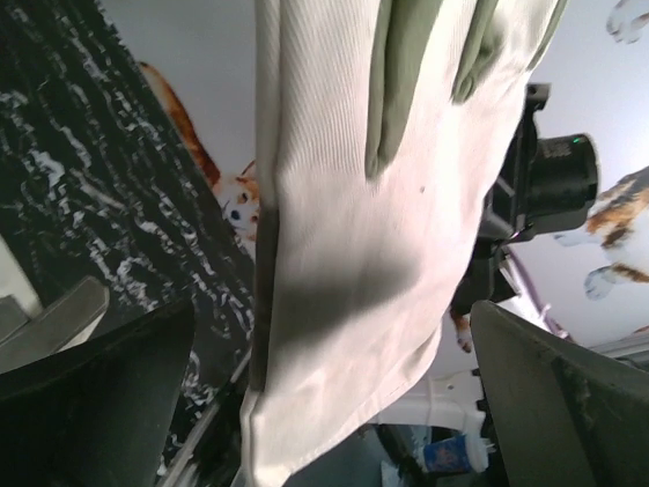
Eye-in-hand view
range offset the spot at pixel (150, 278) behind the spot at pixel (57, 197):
8.0 centimeters
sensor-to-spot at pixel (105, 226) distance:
55.0 centimeters
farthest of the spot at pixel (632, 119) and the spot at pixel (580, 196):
the spot at pixel (632, 119)
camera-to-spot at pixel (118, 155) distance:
60.8 centimeters
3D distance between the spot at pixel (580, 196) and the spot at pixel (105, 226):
50.3 centimeters
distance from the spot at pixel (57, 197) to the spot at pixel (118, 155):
12.3 centimeters
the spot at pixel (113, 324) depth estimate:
51.3 centimeters
